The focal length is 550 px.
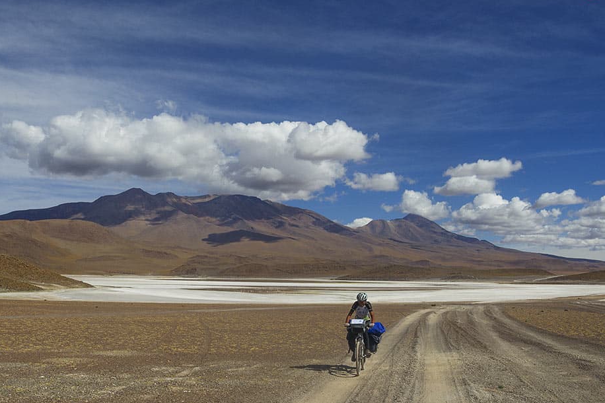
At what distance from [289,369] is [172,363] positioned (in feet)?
12.2

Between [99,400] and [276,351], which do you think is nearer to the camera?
[99,400]

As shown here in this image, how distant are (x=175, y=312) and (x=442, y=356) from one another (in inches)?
1071

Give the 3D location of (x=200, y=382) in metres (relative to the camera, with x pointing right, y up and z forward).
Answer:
(-2.54, -4.51, 13.61)

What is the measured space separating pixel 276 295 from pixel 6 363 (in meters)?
61.4

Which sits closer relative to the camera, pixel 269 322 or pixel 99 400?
pixel 99 400

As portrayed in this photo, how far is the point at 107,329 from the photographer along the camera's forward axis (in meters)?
27.7

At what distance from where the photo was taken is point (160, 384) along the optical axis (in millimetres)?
13253

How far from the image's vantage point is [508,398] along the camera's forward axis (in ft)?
39.8

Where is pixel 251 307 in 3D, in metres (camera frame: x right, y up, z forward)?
(-4.69, -9.71, 50.25)

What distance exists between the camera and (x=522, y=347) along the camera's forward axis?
71.7ft

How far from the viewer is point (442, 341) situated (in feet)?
76.9

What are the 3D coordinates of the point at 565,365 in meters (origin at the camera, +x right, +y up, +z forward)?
(7.95, -4.96, 17.10)

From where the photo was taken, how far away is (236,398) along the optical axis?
465 inches

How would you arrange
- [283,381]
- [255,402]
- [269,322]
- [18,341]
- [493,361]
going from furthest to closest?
[269,322]
[18,341]
[493,361]
[283,381]
[255,402]

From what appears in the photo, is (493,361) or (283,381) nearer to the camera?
(283,381)

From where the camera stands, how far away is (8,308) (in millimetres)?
42045

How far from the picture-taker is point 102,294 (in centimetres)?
7040

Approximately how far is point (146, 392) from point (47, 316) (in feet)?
86.8

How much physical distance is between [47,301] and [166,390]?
47.7 meters

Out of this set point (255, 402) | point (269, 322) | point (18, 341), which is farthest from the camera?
point (269, 322)

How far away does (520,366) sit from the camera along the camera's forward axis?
660 inches

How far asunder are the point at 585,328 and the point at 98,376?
25515 millimetres
